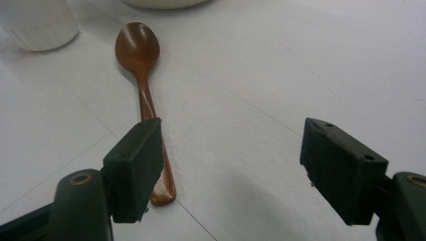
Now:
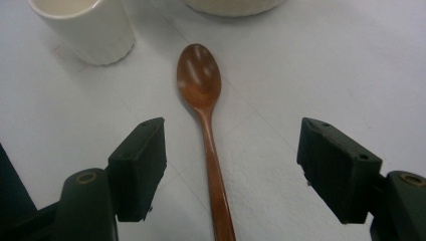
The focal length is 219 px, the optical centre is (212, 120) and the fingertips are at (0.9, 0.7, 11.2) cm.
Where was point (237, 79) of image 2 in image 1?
[178, 50]
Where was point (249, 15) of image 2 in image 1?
[186, 7]
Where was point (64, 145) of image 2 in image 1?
out of view
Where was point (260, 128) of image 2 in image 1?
[203, 83]
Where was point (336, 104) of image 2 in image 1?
[277, 59]
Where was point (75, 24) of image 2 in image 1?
out of view
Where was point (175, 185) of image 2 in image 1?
[105, 143]
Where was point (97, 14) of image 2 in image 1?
out of view
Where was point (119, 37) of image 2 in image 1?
[57, 19]
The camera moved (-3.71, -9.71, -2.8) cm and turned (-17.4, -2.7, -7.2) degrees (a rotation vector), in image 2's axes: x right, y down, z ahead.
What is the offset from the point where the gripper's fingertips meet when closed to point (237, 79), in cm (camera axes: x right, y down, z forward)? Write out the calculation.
Match in image 1: (178, 50)
Lens distortion: small
Without the rotation = (178, 50) rotated by (17.4, 2.7, 7.2) degrees = (199, -37)
Parallax in y = -37 - 79 = -116 px
Pixels from centre = -37 - 120 = -157 px
Depth = (focal length · move down - pixels from centre · move ahead) / parallax = (219 · (-9.71) - (-157) · (-2.8)) / (-116) = (-2126.49 - 439.6) / (-116) = -2566.09 / (-116) = 22.1 cm
Right of the camera = (x - centre x) · depth / focal length = (237 - 212) · 22.1 / 219 = 2.5 cm
Down from the camera = (y - centre y) · depth / focal length = (79 - 120) · 22.1 / 219 = -4.1 cm
Offset = (right, down, depth) - fingertips = (2.5, -4.1, 22.1) - (0.9, 0.7, 11.2) = (1.6, -4.8, 10.9) cm
Between the fingers? no
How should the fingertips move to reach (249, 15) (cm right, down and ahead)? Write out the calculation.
Match in image 1: (186, 7)
Lens distortion: small
Without the rotation = (186, 7) rotated by (17.4, 2.7, 7.2) degrees = (214, -98)
Parallax in y = -98 - 15 = -113 px
Pixels from centre = -98 - 120 = -218 px
Depth = (focal length · move down - pixels from centre · move ahead) / parallax = (219 · (-9.71) - (-218) · (-2.8)) / (-113) = (-2126.49 - 610.4) / (-113) = -2736.89 / (-113) = 24.2 cm
Right of the camera = (x - centre x) · depth / focal length = (249 - 212) · 24.2 / 219 = 4.1 cm
Down from the camera = (y - centre y) · depth / focal length = (15 - 120) · 24.2 / 219 = -11.6 cm
Offset = (right, down, depth) - fingertips = (4.1, -11.6, 24.2) - (0.9, 0.7, 11.2) = (3.2, -12.3, 13.0) cm
Between the fingers? no
